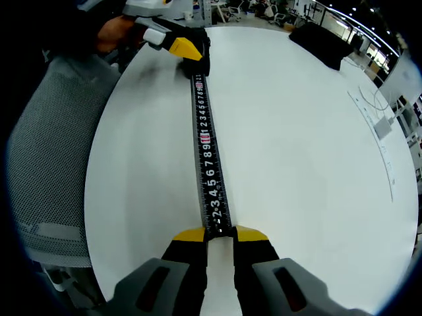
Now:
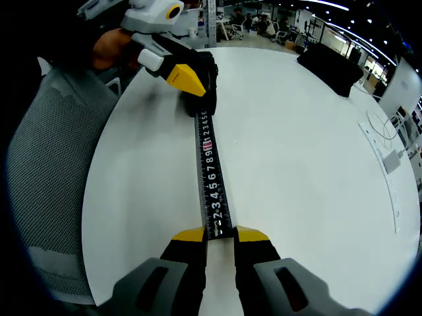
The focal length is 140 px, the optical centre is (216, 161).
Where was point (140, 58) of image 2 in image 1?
[145, 36]
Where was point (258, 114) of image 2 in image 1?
[247, 78]
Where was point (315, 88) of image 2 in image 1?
[305, 61]
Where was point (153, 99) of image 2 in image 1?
[152, 73]
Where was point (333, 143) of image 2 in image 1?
[320, 104]
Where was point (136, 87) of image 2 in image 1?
[136, 65]
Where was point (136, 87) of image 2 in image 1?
[137, 65]
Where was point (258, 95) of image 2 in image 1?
[248, 64]
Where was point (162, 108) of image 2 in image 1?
[162, 78]
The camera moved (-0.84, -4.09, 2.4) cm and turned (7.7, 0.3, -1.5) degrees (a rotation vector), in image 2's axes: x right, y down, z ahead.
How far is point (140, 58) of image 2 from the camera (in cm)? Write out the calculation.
Same point in image 1: (145, 36)
Lens distortion: too large to triangulate
Estimated depth ≈ 11.6 cm
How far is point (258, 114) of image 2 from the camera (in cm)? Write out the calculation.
Same point in image 1: (247, 78)
Lens distortion: too large to triangulate
Estimated depth ≈ 19.9 cm
